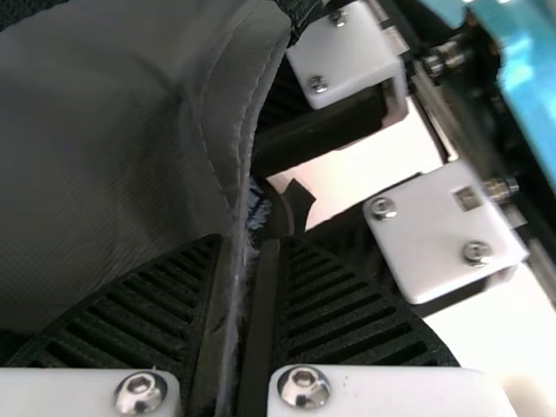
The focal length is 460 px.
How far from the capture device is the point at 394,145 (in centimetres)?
42.1

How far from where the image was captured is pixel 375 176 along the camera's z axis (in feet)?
1.32

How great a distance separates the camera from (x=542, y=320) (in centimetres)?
46.0

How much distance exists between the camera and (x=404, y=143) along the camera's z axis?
16.82 inches

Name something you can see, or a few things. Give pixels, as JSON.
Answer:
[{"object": "bag", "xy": [58, 134]}]

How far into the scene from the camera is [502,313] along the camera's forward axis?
437 mm

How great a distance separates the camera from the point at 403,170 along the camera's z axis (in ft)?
1.38

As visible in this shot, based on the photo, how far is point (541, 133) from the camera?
0.14 meters

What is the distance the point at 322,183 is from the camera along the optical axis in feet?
1.24

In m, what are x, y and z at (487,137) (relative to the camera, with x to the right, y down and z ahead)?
(0.067, -0.023, 0.147)

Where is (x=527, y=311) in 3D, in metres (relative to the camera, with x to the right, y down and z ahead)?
(0.250, 0.103, 0.454)
